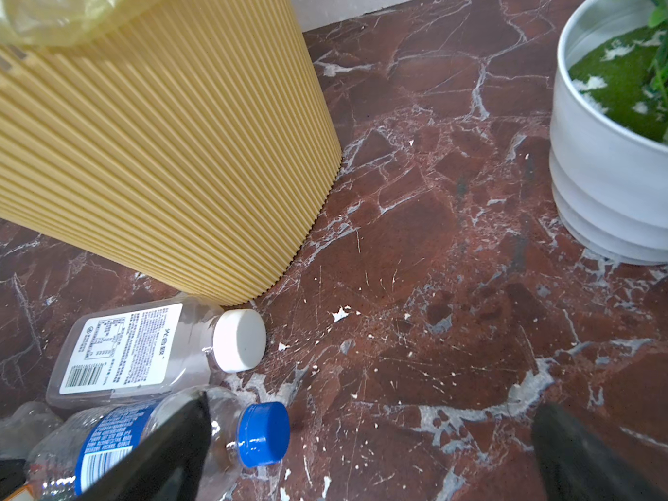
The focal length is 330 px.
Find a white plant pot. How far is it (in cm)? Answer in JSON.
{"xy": [652, 205], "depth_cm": 14.6}
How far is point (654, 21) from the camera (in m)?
0.129
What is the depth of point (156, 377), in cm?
22.1
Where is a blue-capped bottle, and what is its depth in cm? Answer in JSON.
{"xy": [101, 434], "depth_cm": 19.3}
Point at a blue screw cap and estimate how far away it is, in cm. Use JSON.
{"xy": [263, 434], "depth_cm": 18.4}
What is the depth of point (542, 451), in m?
0.089
